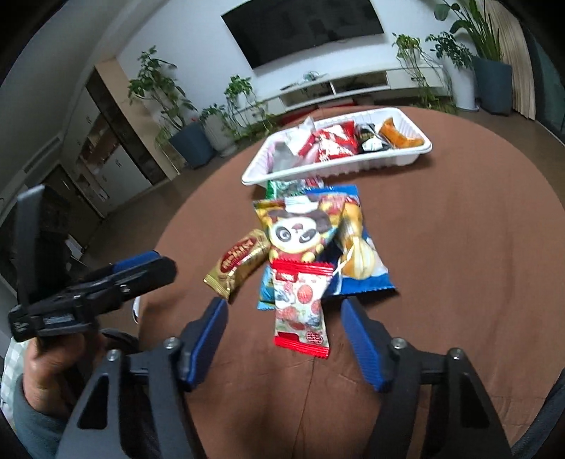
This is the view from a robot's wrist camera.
How far is the surface at x=237, y=124 from me, looking through this camera? around 200.9 centimeters
What's the depth to the surface at x=289, y=161? around 29.7 centimeters
Check whether the distance from the camera to the surface at x=369, y=371 exceeds 20 centimeters. (Y/N) N
